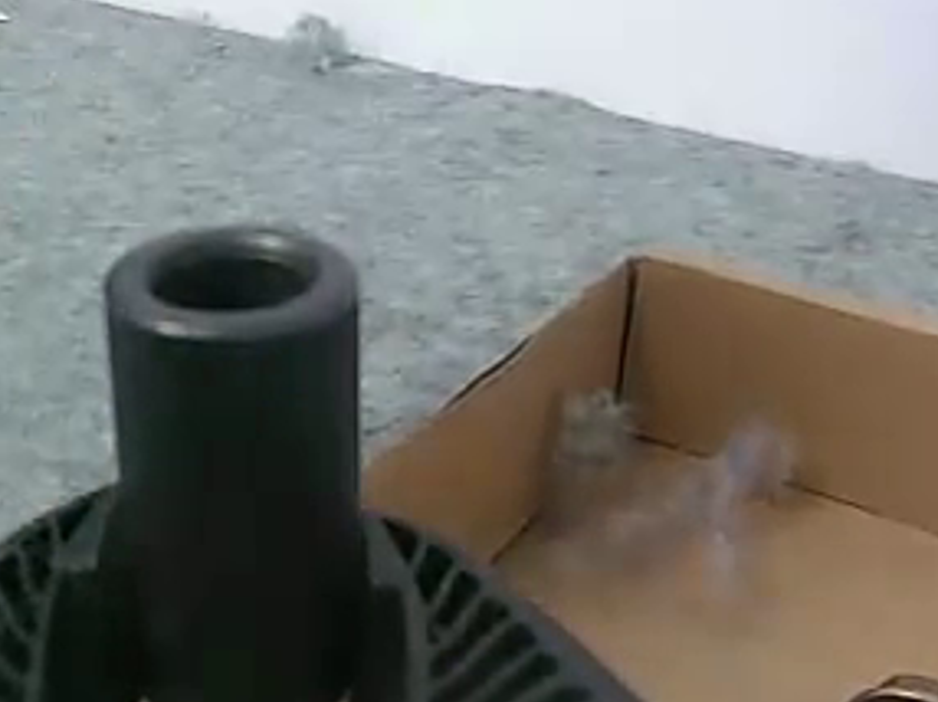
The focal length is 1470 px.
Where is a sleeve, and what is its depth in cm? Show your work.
Position in the image: (237, 411)
Opposite edges: (115, 482), (358, 478)
Size in pixels = sqrt((358 - 115)**2 + (482 - 478)**2) = 243 px
Real size ~ 1.8 cm
Depth = focal length * real size / size in pixels = 1470 * 1.8 / 243 = 10.9 cm
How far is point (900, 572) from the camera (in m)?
0.275
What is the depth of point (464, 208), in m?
0.453
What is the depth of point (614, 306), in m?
0.305
